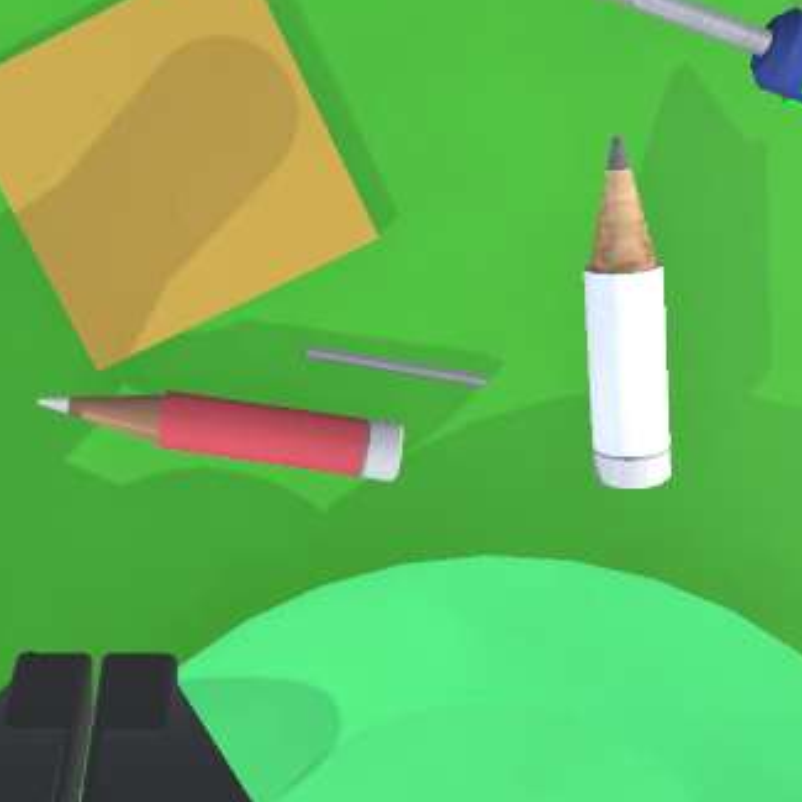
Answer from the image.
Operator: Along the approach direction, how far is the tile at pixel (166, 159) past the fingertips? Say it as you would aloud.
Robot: twenty-two centimetres
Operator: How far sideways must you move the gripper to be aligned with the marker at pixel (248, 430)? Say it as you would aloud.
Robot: right two centimetres
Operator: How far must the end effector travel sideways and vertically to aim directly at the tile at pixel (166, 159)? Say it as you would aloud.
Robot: right zero centimetres, up two centimetres
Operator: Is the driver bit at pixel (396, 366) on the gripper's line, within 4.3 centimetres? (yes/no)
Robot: no
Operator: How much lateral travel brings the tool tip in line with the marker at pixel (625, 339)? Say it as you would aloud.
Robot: right eleven centimetres
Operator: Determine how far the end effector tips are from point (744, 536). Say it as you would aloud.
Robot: twenty-seven centimetres
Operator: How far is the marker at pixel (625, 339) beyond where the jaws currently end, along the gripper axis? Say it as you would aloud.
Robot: twenty centimetres
